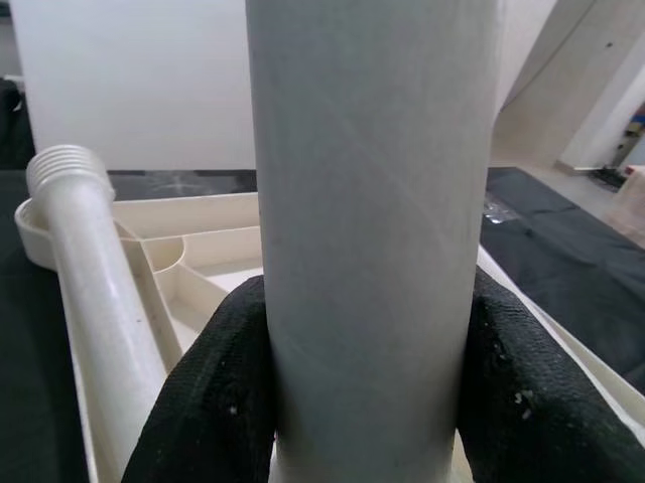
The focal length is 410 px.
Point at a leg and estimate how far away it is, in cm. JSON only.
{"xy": [374, 230], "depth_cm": 5.7}
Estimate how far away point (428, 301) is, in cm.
6.1
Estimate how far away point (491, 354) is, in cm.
6.4
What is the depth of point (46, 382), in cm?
24.1
